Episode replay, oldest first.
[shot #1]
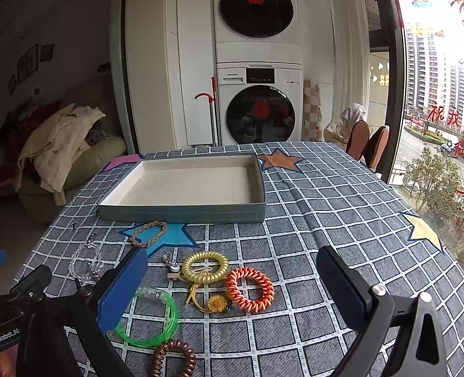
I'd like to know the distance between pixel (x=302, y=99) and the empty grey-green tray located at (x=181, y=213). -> 1.336 meters
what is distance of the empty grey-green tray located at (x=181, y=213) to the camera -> 0.294 meters
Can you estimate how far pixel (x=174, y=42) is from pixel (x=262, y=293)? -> 1.424 meters
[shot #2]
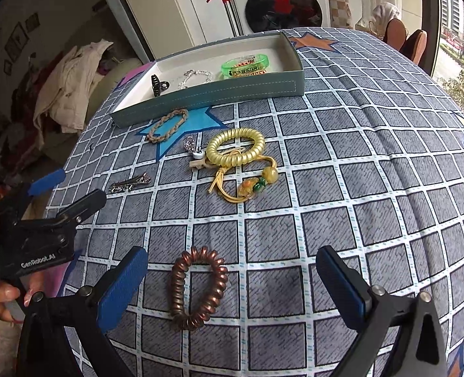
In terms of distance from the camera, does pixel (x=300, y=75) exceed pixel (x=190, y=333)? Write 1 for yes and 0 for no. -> 1
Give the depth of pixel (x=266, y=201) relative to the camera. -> 0.156 meters
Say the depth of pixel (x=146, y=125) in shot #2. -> 0.268 meters
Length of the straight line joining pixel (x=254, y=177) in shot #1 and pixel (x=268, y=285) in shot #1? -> 0.263 meters
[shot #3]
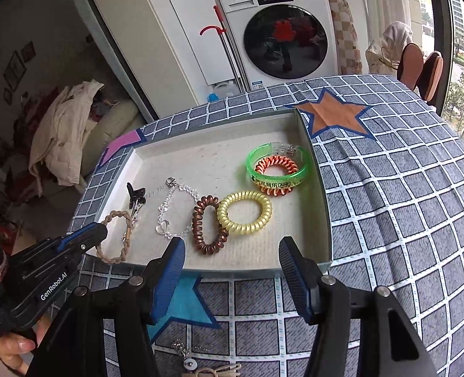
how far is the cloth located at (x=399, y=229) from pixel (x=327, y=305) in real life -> 0.153 meters
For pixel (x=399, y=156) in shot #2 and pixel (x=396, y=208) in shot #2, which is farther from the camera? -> pixel (x=399, y=156) in shot #2
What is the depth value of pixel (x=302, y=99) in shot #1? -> 1.284 meters
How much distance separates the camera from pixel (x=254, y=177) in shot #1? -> 0.426 meters
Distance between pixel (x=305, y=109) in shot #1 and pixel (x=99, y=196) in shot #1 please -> 1.435 meters
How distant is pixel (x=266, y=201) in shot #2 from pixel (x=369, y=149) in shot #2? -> 0.113 meters
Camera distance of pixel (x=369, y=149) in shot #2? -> 0.154 meters
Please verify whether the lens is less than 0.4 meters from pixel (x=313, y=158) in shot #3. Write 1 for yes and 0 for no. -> 1
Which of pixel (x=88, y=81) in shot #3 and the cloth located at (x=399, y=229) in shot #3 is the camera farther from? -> pixel (x=88, y=81) in shot #3
